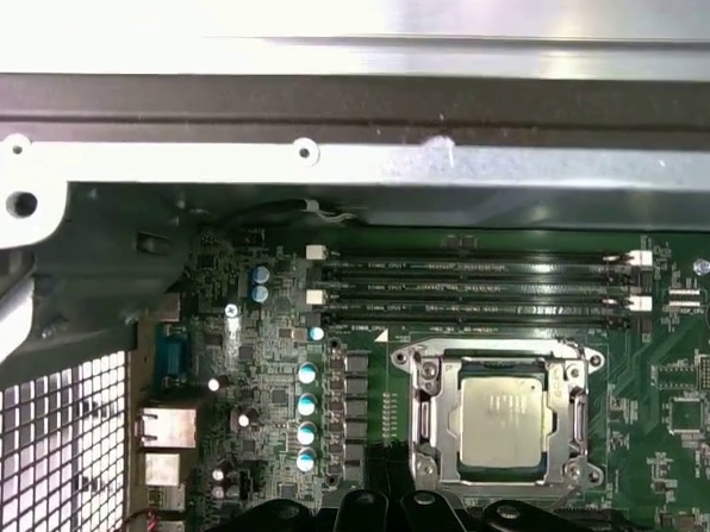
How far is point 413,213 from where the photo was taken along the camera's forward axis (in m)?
0.204

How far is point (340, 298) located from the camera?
0.225 meters

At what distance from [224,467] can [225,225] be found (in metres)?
0.113

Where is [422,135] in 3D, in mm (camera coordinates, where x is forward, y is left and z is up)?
(81, -11, 22)

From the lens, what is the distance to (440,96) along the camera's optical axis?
0.080 m

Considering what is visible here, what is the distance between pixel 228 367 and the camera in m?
0.228

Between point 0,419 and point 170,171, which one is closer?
point 170,171

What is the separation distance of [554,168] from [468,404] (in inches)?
6.42

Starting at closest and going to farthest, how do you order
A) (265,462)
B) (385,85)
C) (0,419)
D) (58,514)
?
(385,85)
(0,419)
(58,514)
(265,462)

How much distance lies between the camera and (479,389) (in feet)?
0.725

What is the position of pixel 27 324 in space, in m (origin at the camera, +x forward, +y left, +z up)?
(0.096, 0.068, -0.012)

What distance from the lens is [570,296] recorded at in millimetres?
228

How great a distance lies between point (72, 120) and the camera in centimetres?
8.0

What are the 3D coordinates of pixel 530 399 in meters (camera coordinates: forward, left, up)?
(0.221, -0.082, -0.062)

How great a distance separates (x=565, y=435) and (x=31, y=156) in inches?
9.12

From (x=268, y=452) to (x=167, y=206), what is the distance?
0.437 ft

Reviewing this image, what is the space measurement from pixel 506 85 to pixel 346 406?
0.572 feet

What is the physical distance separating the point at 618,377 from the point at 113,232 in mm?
229

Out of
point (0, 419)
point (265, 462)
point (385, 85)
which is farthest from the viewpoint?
point (265, 462)

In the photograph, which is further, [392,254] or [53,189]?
[392,254]

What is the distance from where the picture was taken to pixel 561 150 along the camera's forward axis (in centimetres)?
8.1

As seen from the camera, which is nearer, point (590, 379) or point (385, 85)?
point (385, 85)

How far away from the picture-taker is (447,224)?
0.222m
